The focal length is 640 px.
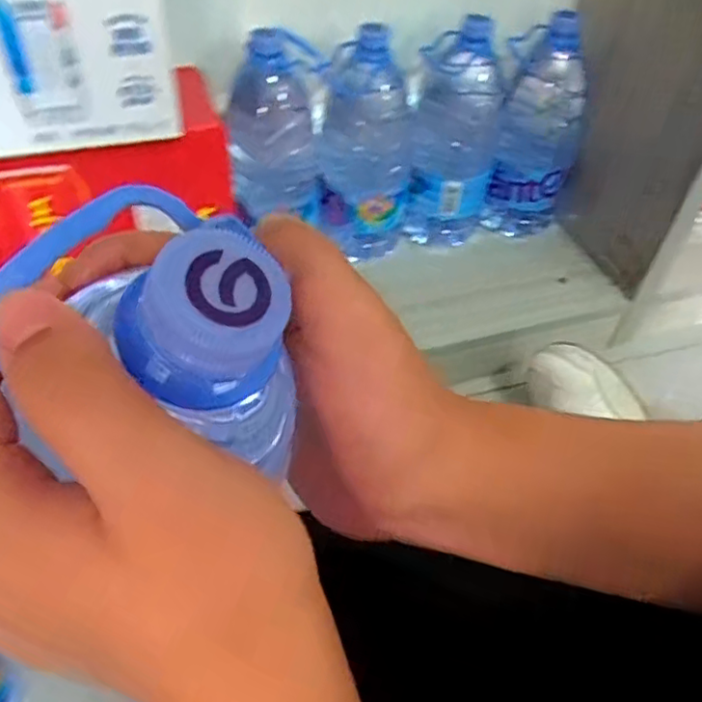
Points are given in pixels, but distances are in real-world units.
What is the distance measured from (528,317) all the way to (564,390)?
0.374 ft

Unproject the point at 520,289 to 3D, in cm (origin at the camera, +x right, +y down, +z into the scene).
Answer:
(19.0, -6.9, 71.4)

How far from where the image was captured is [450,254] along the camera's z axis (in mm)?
738

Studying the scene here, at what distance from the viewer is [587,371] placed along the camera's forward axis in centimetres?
60.3

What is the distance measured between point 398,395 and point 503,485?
4.9 centimetres

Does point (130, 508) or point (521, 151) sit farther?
point (521, 151)

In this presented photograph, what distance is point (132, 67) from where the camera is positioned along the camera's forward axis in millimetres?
473

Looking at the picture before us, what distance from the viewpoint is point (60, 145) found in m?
0.49

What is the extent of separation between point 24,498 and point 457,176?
2.266 ft

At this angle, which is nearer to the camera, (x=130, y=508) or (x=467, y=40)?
(x=130, y=508)

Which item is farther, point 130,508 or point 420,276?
point 420,276

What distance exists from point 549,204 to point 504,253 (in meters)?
0.07

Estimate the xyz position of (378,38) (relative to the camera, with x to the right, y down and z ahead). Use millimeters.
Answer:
(25, -284, 579)

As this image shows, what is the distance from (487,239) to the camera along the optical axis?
76.5cm

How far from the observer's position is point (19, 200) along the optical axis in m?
0.53

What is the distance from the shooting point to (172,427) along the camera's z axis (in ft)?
0.45

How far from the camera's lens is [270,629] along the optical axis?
0.14 metres

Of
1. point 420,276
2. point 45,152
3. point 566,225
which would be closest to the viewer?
point 45,152

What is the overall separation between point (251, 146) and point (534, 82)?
312 millimetres

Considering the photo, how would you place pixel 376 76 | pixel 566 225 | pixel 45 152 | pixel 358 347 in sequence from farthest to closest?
pixel 566 225 → pixel 376 76 → pixel 45 152 → pixel 358 347

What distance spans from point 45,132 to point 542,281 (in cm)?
51.6

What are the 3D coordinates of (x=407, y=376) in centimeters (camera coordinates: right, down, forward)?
(1.6, 0.7, 18.4)

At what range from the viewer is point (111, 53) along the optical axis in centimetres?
46.3
